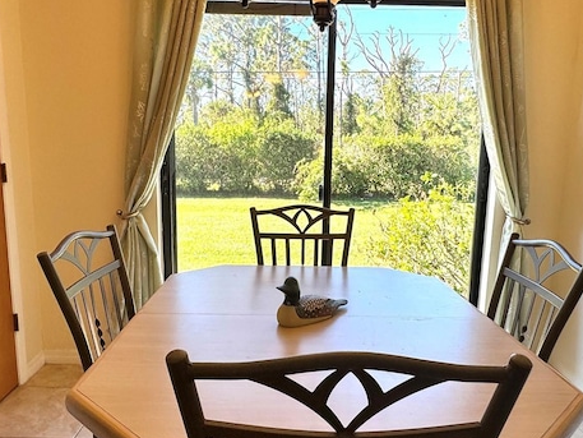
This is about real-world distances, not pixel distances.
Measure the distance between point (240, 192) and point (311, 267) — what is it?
96cm

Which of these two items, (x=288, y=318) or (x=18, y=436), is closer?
(x=288, y=318)

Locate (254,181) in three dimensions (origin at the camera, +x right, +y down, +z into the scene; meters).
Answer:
(-0.21, -0.21, 2.84)

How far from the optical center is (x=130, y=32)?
8.40 feet

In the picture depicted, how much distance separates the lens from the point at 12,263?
97.4 inches

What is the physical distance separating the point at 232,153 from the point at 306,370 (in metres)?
2.26

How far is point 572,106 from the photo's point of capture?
8.68ft

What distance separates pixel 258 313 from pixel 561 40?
2.27 m

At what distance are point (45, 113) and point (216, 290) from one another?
161 centimetres

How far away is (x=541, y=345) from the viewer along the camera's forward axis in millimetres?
1454

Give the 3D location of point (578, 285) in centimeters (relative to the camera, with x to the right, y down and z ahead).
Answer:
(79, 18, 134)

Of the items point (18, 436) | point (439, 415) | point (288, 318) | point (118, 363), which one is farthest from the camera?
point (18, 436)

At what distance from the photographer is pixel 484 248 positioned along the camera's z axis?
2846 millimetres

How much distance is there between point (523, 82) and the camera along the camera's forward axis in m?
2.53

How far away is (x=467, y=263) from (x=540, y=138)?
0.81 m

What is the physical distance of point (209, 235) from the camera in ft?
9.51

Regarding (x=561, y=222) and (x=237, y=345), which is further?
(x=561, y=222)

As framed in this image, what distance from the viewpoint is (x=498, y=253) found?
2778mm

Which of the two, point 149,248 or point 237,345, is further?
point 149,248

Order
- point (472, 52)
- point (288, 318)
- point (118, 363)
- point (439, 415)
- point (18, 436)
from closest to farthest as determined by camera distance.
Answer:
point (439, 415) < point (118, 363) < point (288, 318) < point (18, 436) < point (472, 52)

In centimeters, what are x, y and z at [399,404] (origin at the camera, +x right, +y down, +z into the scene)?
(22, 37, 96)

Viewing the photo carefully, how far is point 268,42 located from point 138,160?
3.16ft

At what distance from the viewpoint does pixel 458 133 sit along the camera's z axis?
2.84 metres
